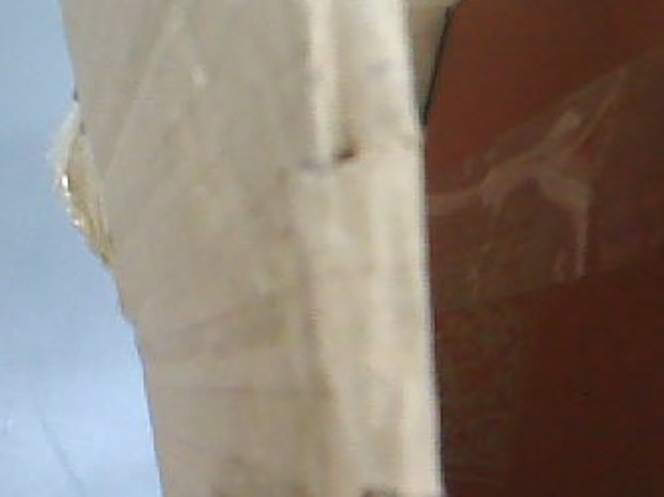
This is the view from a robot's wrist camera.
Tell me how far into the scene the red-brown box at (655, 320) sits, measured from the camera. [centimetres] Roughly is fine.

About 17 cm

Tell me how far into the scene the surface at (415, 24) sits, measured from the camera. [centimetres] Roughly is fine.

About 29 cm

Tell me how far into the scene the surface at (497, 44) sits, measured from the camera. [centimetres] Roughly is fine.

About 26 cm

